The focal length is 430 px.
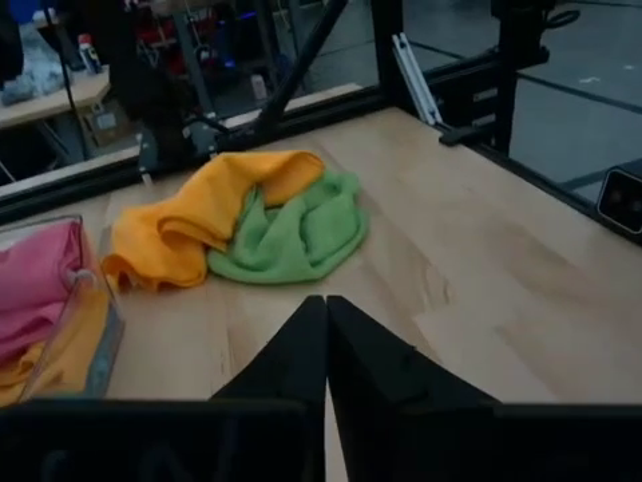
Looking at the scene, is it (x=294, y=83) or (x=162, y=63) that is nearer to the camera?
(x=162, y=63)

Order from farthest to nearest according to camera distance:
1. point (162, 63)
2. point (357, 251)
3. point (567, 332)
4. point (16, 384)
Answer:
point (162, 63), point (357, 251), point (567, 332), point (16, 384)

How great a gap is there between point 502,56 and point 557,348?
63.4cm

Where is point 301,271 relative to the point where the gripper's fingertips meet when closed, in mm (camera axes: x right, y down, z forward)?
(-21, 7, 279)

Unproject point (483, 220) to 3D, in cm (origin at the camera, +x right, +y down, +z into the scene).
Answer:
(15.7, -2.0, 43.3)

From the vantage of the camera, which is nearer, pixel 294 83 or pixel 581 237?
pixel 581 237

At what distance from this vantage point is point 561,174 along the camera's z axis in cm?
218.2

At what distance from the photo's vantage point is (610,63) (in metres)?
3.269

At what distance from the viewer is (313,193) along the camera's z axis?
1.535 ft

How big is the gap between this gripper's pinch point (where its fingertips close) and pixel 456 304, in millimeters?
261

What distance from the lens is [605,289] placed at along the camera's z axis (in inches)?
13.23

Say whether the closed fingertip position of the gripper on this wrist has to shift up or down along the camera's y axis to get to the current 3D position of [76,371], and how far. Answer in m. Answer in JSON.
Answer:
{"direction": "down", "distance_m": 0.072}

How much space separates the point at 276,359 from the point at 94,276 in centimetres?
31.4

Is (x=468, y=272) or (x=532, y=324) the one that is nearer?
(x=532, y=324)

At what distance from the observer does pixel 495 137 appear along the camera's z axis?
812mm

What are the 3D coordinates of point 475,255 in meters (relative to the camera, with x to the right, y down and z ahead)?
(0.136, 0.013, 0.393)

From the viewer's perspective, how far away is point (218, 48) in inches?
133.08

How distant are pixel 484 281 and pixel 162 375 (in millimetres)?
271

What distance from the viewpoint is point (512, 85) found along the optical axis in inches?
31.05

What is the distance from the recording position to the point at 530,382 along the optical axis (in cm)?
28.3

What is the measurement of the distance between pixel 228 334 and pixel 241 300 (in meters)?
0.042

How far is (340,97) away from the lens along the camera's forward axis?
76.6 cm

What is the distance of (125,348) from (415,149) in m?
0.430

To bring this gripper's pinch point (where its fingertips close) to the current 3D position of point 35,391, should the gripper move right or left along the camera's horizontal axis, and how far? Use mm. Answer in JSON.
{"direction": "left", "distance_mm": 179}

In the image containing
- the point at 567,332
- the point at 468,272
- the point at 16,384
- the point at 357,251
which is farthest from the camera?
the point at 357,251

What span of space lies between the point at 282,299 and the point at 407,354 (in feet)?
1.042

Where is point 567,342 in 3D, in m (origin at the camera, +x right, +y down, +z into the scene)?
(0.167, 0.069, 0.303)
